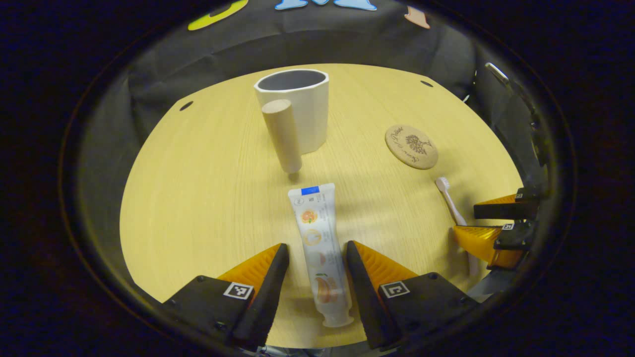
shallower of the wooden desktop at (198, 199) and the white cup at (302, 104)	The white cup
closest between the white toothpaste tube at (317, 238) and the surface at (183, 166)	The white toothpaste tube at (317, 238)
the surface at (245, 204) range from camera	6.8 in
